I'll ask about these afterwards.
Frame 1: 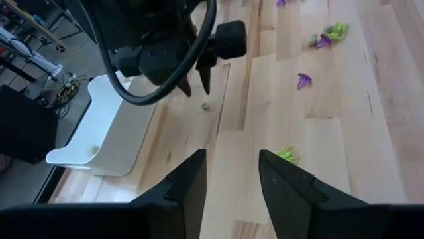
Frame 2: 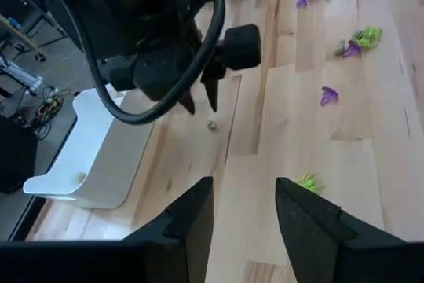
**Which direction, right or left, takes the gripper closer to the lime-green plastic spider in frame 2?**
Right

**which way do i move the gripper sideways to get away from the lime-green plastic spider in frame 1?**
Left

